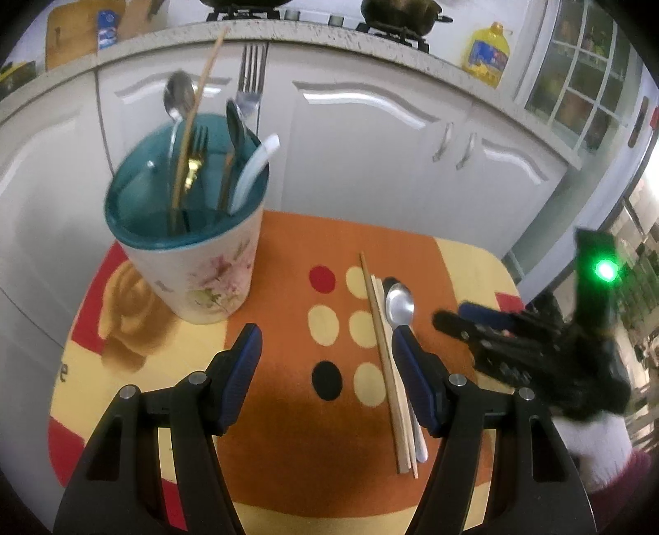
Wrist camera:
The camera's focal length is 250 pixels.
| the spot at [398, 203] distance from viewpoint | 64 centimetres. |
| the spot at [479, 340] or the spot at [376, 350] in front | The spot at [479, 340]. |
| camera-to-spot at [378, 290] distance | 27 centimetres. |
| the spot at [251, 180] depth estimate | 16 centimetres. |
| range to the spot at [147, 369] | 17 centimetres. |
